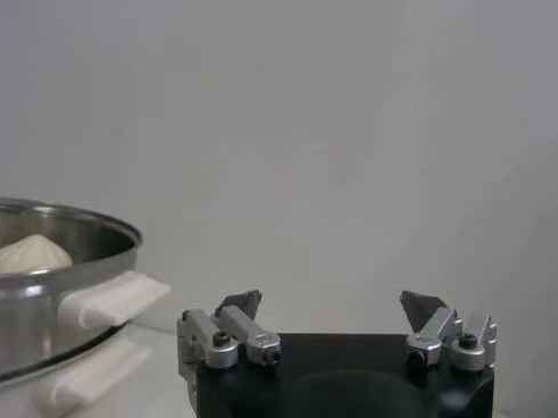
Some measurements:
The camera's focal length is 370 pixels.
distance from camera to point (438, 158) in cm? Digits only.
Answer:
52.5
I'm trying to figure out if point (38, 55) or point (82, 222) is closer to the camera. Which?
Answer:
point (82, 222)
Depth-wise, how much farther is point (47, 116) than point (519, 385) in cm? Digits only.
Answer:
16.1
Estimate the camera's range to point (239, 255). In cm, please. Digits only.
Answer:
62.4
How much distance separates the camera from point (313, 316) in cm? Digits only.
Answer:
59.8
